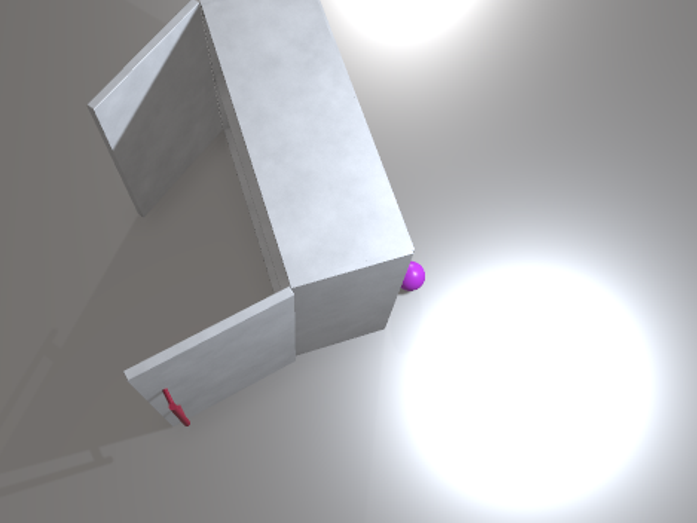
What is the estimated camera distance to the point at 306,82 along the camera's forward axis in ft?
3.78

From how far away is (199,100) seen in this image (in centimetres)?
138.3

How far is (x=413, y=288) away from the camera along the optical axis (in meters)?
1.41

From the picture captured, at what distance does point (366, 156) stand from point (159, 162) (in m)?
0.46

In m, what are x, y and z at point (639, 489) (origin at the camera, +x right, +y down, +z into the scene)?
(0.518, 0.406, 1.337)

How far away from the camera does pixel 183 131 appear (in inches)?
55.08

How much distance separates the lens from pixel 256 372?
1.30 meters

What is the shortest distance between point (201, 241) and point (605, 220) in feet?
2.64

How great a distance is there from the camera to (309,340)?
52.00 inches

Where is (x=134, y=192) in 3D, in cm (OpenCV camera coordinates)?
(-38.4, -12.4, 137.1)

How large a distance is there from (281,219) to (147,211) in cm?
49.4

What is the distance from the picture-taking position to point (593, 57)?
1.67 m

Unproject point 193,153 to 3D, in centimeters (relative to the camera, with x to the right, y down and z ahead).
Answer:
(-30.2, -21.0, 149.3)

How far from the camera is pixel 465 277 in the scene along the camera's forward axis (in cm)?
146.4

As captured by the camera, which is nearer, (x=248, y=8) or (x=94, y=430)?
(x=248, y=8)

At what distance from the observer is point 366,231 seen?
1069 millimetres

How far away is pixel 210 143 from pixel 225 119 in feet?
0.20

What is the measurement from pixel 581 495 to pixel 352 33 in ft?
3.42

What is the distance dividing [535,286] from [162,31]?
81.5cm
